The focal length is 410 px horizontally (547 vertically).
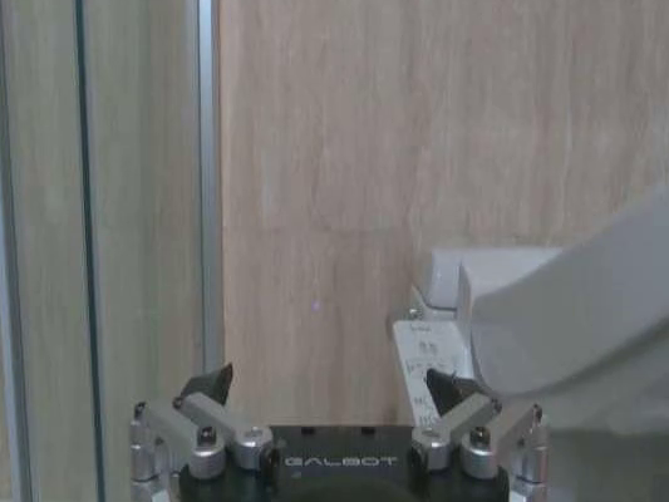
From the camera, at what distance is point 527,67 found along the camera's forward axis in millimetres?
762

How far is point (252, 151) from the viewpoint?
0.77m

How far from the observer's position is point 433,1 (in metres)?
0.75

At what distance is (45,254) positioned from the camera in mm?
358

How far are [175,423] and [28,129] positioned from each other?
12.14 inches

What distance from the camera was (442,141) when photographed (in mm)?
771

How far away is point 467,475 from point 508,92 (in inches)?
29.58

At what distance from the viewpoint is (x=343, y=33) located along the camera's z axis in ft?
2.46

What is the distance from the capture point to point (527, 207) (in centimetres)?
78.4

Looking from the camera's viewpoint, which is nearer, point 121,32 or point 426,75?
point 121,32

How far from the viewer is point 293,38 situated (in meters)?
0.75

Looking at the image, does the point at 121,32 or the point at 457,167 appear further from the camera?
the point at 457,167

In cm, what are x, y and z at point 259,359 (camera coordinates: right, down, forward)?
(-15.2, 16.1, 80.0)

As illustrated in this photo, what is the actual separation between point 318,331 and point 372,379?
0.13 m

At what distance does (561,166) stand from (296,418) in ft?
2.06

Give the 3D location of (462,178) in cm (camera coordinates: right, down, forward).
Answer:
(23.8, -10.2, 77.7)

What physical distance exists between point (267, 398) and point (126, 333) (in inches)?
13.22

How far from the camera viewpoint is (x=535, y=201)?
78.3 centimetres

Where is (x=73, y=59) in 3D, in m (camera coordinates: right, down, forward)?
(-0.249, -0.137, 0.372)

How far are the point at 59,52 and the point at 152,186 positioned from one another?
0.27 metres
